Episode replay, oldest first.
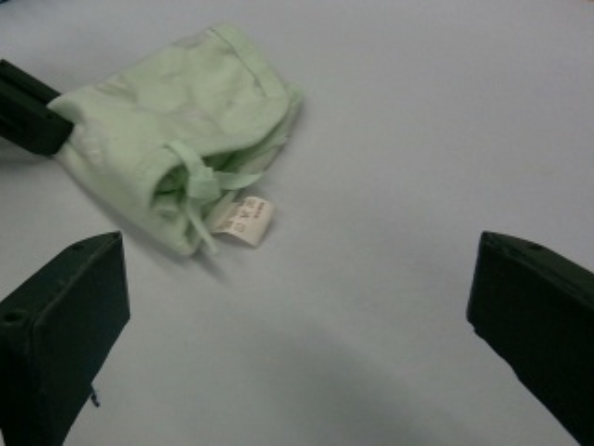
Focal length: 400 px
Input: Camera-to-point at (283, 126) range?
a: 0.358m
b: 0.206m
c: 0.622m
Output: b
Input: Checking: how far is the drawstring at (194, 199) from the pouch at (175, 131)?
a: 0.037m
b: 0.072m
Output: a
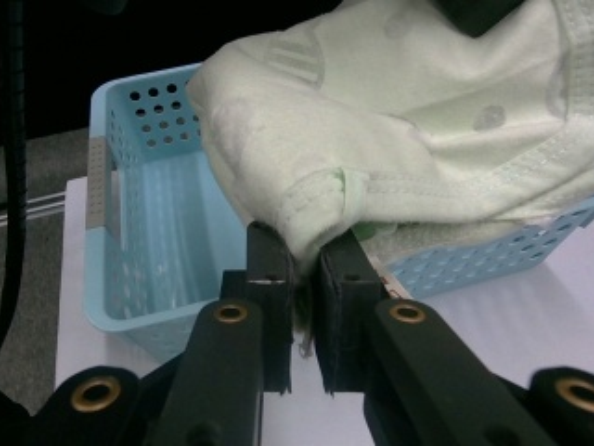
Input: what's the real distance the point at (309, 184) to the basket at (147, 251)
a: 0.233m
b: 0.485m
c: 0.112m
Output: a
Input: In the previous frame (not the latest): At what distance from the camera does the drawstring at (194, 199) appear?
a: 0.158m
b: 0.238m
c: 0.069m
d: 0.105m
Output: a
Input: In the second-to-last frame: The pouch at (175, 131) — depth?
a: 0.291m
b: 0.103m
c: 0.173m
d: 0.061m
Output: c
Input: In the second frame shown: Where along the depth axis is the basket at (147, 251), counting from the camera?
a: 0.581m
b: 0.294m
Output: b
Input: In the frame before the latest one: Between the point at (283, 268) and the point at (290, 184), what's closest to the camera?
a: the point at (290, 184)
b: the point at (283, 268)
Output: b
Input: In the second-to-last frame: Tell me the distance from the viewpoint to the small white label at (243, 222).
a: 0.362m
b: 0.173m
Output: b
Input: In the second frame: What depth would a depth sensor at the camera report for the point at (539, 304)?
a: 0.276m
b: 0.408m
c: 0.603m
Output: a
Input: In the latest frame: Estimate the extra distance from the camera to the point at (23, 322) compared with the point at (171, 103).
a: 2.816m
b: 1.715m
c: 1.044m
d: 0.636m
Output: d
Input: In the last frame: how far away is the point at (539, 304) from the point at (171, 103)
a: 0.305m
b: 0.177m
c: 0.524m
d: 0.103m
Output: a
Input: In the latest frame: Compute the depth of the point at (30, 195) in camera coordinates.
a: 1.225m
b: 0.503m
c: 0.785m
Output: a
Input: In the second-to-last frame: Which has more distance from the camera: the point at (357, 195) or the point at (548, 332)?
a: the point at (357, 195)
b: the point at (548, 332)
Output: a
